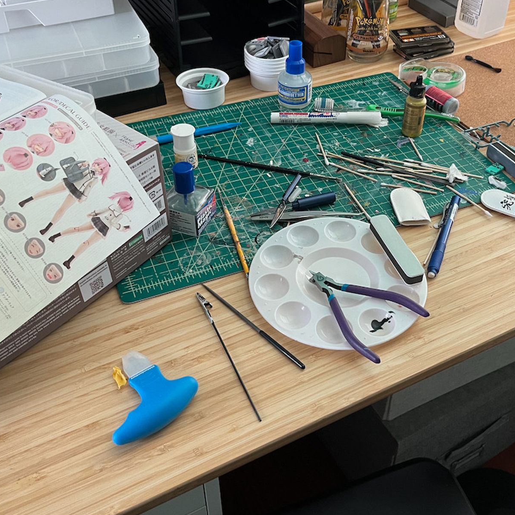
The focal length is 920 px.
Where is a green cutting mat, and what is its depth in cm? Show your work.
Location: (271, 186)
Edges: (117, 285), (450, 124)
Apparent size = √((450 − 117)² + (285 − 124)²) = 370 px
Real size ≈ 42.4 cm
Distance from the camera = focal length × real size ÷ apparent size = 920 × 42.4 ÷ 370 = 105.4 cm
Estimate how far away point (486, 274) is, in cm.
93.4
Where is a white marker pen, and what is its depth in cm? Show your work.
Location: (327, 117)
Edges: (270, 117), (380, 117)
Apparent size = 380 − 270 = 110 px
Real size ≈ 13.3 cm
Distance from the camera = focal length × real size ÷ apparent size = 920 × 13.3 ÷ 110 = 111.2 cm
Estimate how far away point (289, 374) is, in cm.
84.3
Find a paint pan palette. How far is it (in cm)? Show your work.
Location: (336, 264)
Edges: (251, 262), (424, 305)
Apparent size = √((424 − 251)² + (305 − 262)²) = 178 px
Real size ≈ 17.7 cm
Distance from the camera = focal length × real size ÷ apparent size = 920 × 17.7 ÷ 178 = 91.5 cm
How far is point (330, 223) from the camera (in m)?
0.972
